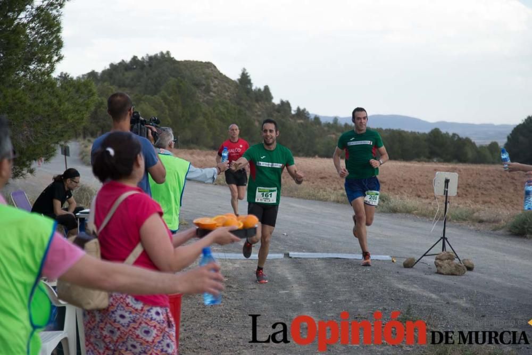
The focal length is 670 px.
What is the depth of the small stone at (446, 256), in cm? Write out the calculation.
Edge pixels: (435, 257), (456, 257)
Real size ~ 32.2 cm
Size in pixels = 456 - 435 = 21 px
Depth = focal length * real size / size in pixels = 670 * 32.2 / 21 = 1027.3 cm
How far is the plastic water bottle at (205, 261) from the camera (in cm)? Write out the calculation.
Edge pixels: (205, 247), (213, 305)
Real size ~ 29.2 cm
Size in pixels = sqrt((213 - 205)**2 + (305 - 247)**2) = 59 px
Depth = focal length * real size / size in pixels = 670 * 29.2 / 59 = 331.6 cm
